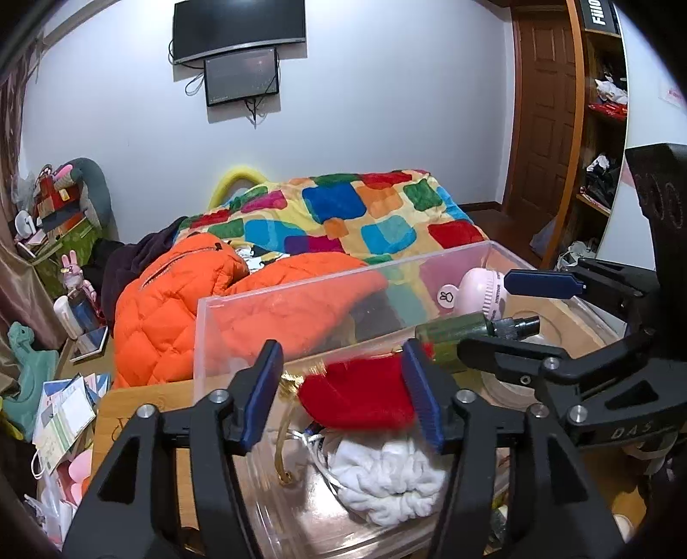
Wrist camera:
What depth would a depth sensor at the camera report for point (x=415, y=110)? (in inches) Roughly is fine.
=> 58 in.
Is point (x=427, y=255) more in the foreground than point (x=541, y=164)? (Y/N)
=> Y.
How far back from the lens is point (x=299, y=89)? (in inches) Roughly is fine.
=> 47 in.
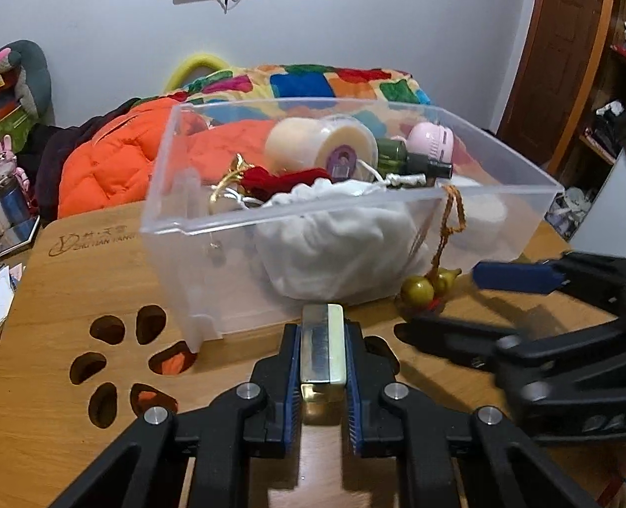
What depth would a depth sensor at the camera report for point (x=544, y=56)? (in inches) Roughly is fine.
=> 51 in.
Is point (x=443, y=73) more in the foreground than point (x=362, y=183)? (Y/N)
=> N.
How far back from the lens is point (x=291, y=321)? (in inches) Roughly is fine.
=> 6 in.
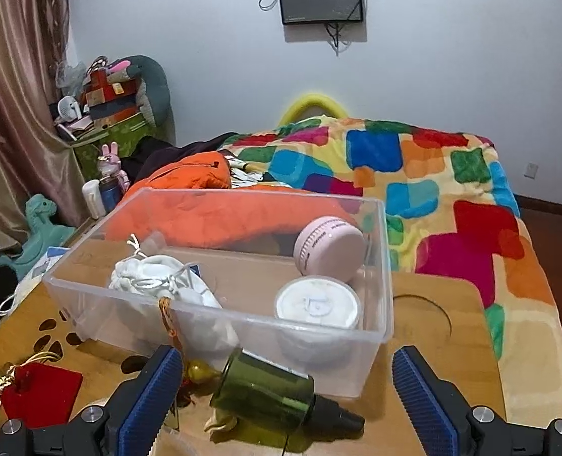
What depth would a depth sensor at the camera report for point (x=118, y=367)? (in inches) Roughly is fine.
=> 8 in.
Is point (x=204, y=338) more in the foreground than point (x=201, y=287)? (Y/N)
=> Y.
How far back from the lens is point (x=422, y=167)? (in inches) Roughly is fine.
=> 27 in.
